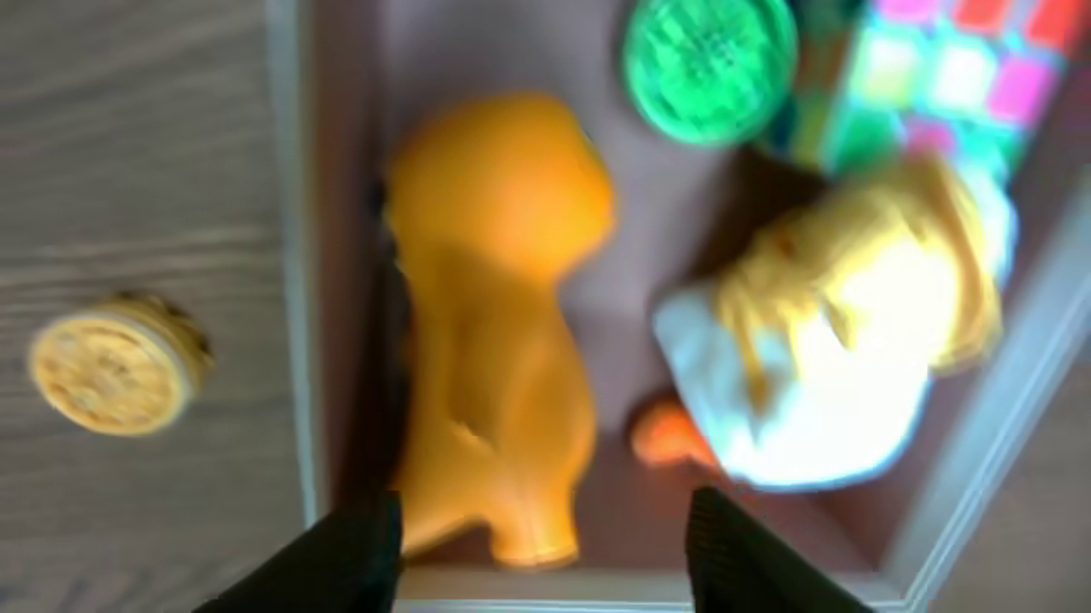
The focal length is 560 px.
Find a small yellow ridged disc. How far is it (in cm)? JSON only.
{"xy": [120, 356], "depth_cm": 19.8}
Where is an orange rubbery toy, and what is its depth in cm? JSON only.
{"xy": [502, 193], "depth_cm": 14.5}
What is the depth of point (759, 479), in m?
0.178
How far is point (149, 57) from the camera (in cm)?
18.0
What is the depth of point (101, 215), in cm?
19.9
